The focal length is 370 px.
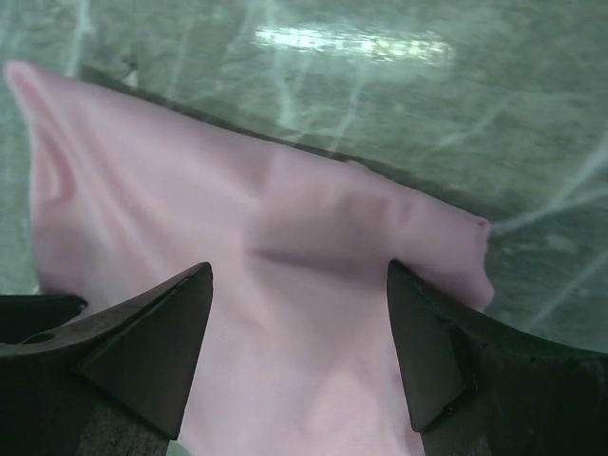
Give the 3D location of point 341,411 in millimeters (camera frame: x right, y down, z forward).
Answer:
(14, 86, 172)

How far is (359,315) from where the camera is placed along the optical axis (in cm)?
15.7

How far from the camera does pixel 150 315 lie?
9.4 centimetres

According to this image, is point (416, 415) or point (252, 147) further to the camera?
point (252, 147)

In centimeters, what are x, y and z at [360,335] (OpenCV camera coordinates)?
(2.1, 4.7, 15.9)

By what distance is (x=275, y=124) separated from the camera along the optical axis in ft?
0.519

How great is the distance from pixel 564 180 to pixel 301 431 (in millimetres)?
160

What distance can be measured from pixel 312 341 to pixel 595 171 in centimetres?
12.2

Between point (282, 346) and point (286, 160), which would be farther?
point (282, 346)

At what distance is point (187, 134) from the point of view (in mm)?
163

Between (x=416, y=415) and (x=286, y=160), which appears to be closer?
(x=416, y=415)

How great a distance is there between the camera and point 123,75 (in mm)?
191

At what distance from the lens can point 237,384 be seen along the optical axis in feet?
0.637

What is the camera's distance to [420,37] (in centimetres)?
12.2

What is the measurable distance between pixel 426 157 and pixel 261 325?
0.105m

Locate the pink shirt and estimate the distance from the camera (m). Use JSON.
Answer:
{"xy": [285, 247], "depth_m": 0.158}

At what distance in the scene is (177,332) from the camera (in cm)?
11.2

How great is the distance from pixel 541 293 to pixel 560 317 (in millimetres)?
11
